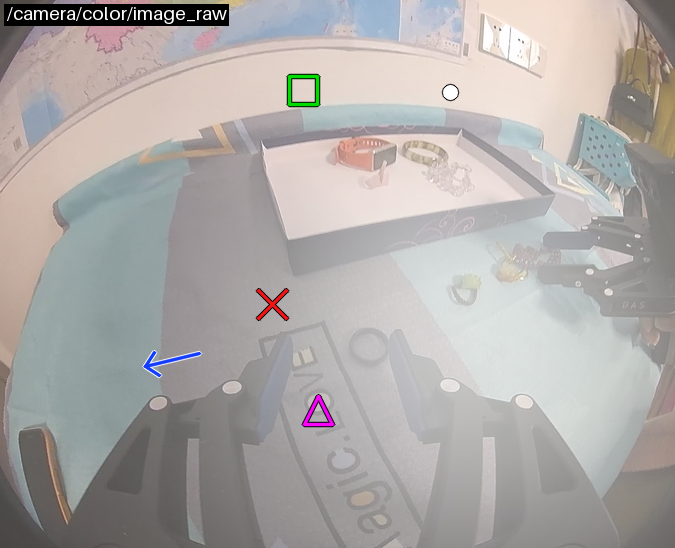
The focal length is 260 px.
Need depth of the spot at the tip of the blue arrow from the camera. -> 119 millimeters
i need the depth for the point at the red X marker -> 155 millimeters
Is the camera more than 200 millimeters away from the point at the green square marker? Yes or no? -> yes
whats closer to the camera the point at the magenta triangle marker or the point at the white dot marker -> the point at the magenta triangle marker
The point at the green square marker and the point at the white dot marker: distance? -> 267 millimeters
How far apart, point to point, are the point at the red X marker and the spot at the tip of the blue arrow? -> 95 millimeters
